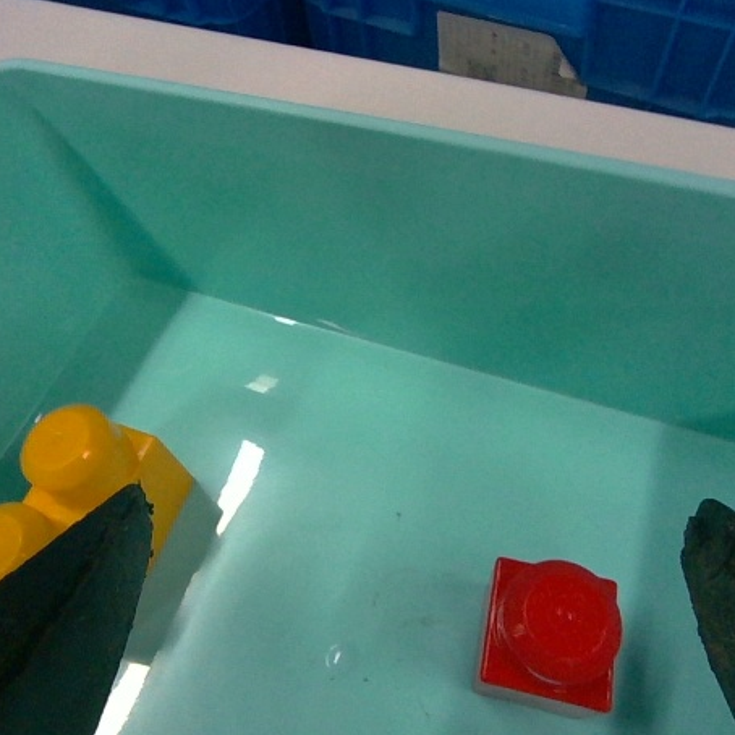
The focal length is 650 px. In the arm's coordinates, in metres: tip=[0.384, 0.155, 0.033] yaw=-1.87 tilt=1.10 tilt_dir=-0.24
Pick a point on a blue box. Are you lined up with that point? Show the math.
Blue box: at (365, 204)
Going straight down, the gripper lands at: (429, 646)
Gap right in the picture ≈ -0.013 m
Gap up in the picture ≈ 0.109 m
Picture right, in the arm's axes = (cos(yaw), sin(yaw)) = (cos(-1.87), sin(-1.87)) = (-0.295, -0.956)
Picture up, in the arm's axes = (-sin(yaw), cos(yaw)) = (0.956, -0.295)
Move = gap right × picture right + gap up × picture up = -0.013 × (-0.295, -0.956) + 0.109 × (0.956, -0.295) = (0.108, -0.020) m
New position = tip + move = (0.384, 0.155) + (0.108, -0.020) = (0.492, 0.135) m
Distance to move = √(0.108² + (-0.020)²) = 0.110 m
Lined up (within 0.02 m)? 0.110 ≥ 0.02, so no
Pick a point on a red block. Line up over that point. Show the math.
Red block: at (554, 632)
Going straight down, the gripper lands at: (429, 646)
Gap right in the picture ≈ 0.028 m
Gap up in the picture ≈ -0.007 m, ignoring height (the point only appears above the landing spot because of the viewpoint)
Picture right, in the arm's axes = (cos(yaw), sin(yaw)) = (cos(-1.87), sin(-1.87)) = (-0.295, -0.956)
Picture up, in the arm's axes = (-sin(yaw), cos(yaw)) = (0.956, -0.295)
Move = gap right × picture right + gap up × picture up = 0.028 × (-0.295, -0.956) + (-0.007) × (0.956, -0.295) = (-0.015, -0.025) m
New position = tip + move = (0.384, 0.155) + (-0.015, -0.025) = (0.369, 0.130) m
Distance to move = √((-0.015)² + (-0.025)²) = 0.029 m
Lined up before the move (within 0.02 m)? 0.029 ≥ 0.02, so no
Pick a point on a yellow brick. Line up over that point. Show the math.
Yellow brick: at (75, 486)
Going straight down, the gripper lands at: (429, 646)
Gap right in the picture ≈ -0.095 m
Gap up in the picture ≈ 0.033 m
Picture right, in the arm's axes = (cos(yaw), sin(yaw)) = (cos(-1.87), sin(-1.87)) = (-0.295, -0.956)
Picture up, in the arm's axes = (-sin(yaw), cos(yaw)) = (0.956, -0.295)
Move = gap right × picture right + gap up × picture up = -0.095 × (-0.295, -0.956) + 0.033 × (0.956, -0.295) = (0.060, 0.081) m
New position = tip + move = (0.384, 0.155) + (0.060, 0.081) = (0.444, 0.236) m
Distance to move = √(0.060² + 0.081²) = 0.101 m
Lined up before the move (within 0.02 m)? 0.101 ≥ 0.02, so no
